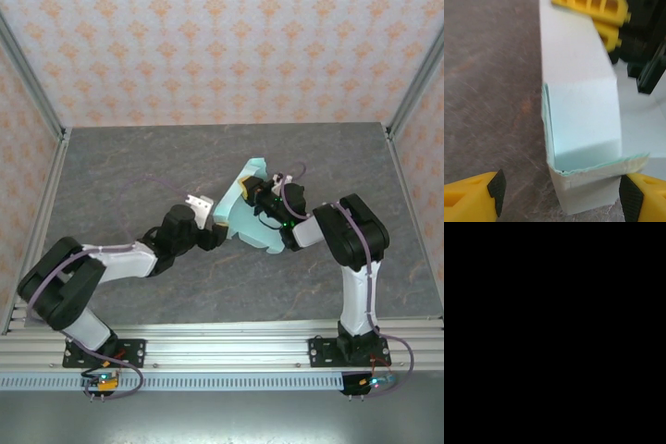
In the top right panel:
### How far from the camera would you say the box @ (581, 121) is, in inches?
3.5 inches or so.

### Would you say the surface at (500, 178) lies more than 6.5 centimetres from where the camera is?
Yes

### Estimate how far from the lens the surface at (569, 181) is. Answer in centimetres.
Roughly 8.4 centimetres from the viewpoint.

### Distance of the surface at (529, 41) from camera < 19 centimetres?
No

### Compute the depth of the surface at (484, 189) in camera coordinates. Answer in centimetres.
Around 7.4 centimetres.

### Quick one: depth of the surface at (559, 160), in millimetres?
Around 87 millimetres.

